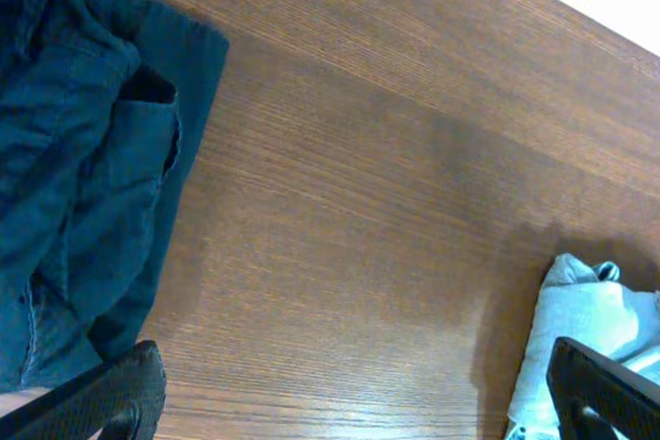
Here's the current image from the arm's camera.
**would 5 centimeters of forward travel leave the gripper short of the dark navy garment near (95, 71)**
yes

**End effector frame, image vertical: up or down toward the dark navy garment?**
Should be up.

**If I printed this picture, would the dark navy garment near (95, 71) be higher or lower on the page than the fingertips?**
The dark navy garment near (95, 71) is higher in the picture.

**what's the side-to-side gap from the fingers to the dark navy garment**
Probably 11.9 centimeters left.

